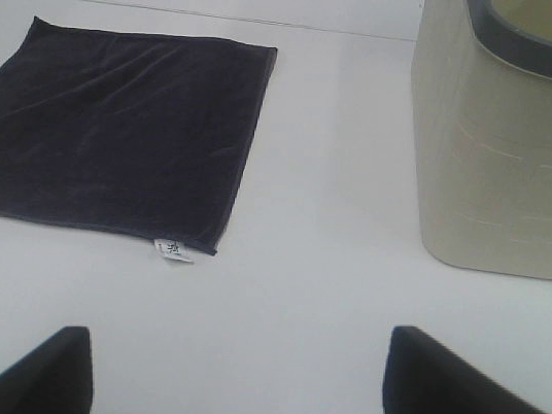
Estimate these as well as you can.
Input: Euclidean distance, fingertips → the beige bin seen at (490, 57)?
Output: 259 mm
